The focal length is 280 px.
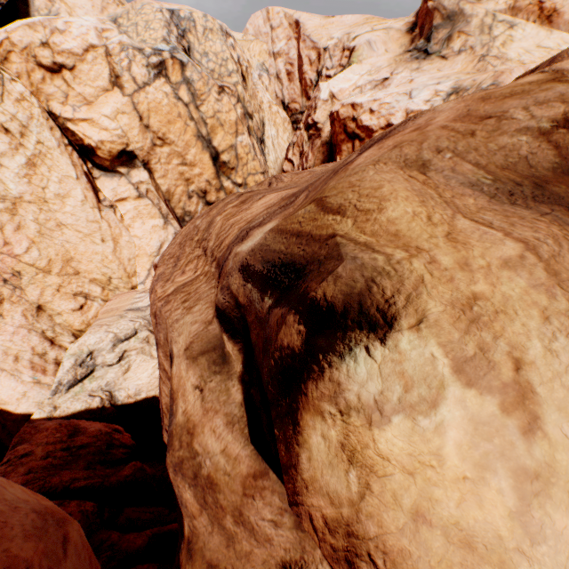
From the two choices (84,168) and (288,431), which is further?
(84,168)

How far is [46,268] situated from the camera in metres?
17.5

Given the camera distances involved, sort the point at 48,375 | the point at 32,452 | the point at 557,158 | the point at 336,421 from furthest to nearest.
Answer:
the point at 48,375 > the point at 32,452 > the point at 557,158 > the point at 336,421

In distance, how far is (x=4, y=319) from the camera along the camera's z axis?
15.4 m

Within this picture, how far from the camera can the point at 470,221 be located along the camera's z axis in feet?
8.48

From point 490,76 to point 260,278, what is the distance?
25133 millimetres

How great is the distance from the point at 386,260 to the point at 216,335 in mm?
4251

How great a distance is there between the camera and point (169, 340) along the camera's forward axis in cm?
636

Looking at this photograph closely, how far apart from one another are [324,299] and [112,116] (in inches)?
1054

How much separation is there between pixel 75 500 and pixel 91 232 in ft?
54.3

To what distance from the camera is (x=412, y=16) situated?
105ft

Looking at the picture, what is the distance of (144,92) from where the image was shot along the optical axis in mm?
22391

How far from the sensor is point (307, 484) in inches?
73.2

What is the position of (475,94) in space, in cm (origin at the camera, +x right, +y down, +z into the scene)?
(341, -339, 508)

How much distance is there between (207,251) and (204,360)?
2.92 meters

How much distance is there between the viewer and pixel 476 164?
359 centimetres

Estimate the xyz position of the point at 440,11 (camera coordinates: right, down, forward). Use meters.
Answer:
(14.94, -26.19, 27.25)

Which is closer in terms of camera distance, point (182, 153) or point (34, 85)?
point (34, 85)

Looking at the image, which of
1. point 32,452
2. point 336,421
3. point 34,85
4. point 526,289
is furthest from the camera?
point 34,85

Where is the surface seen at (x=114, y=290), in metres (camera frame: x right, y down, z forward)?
(-12.37, 0.42, 20.67)

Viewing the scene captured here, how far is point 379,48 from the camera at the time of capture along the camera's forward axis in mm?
31000

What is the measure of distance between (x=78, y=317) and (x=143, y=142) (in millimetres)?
14629

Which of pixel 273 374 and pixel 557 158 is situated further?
pixel 557 158
